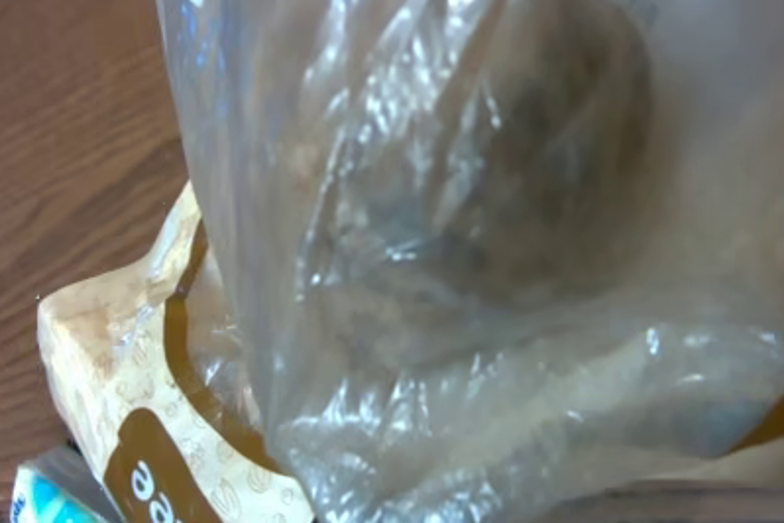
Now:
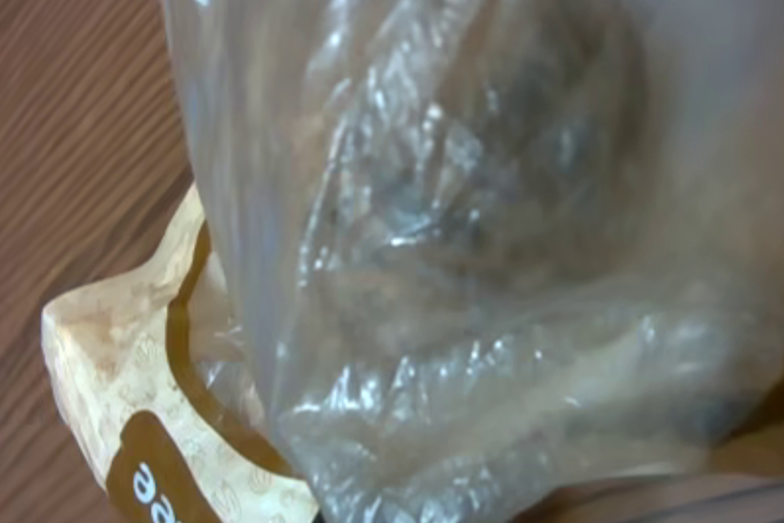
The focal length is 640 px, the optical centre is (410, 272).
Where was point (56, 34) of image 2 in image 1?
out of view
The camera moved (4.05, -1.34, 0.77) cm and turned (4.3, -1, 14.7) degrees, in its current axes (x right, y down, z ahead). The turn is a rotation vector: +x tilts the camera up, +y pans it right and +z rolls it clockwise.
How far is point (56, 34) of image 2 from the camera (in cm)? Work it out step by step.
Same point in image 1: out of view, so can't triangulate
Depth by eye ~ 21.2 cm
